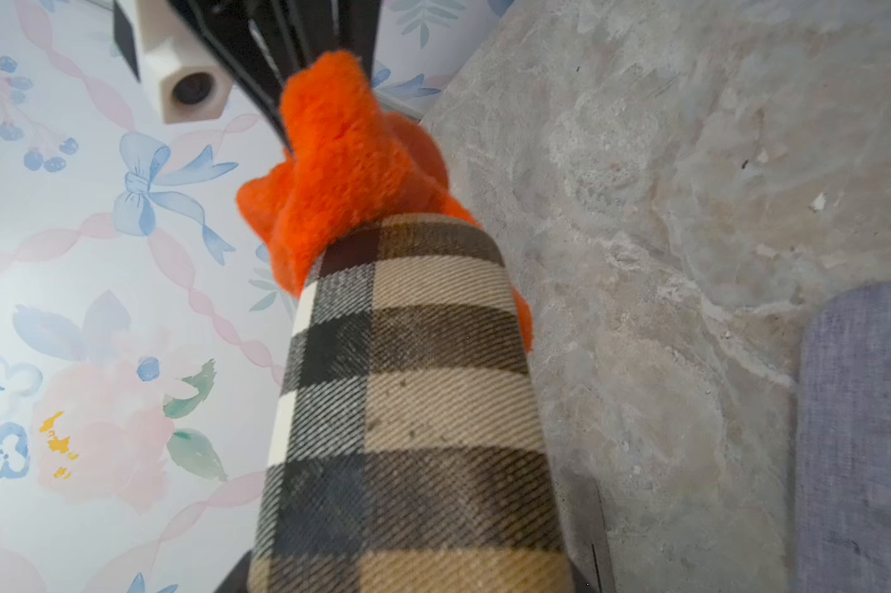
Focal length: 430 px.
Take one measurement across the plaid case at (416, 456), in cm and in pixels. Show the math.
True size ≈ 5.5 cm
Edges: (269, 458), (545, 455)
Size in the image = √((545 - 269)² + (458 - 455)²) = 276 px
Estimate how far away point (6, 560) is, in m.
0.468
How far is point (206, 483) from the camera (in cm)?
56.4
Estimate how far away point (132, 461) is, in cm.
53.5
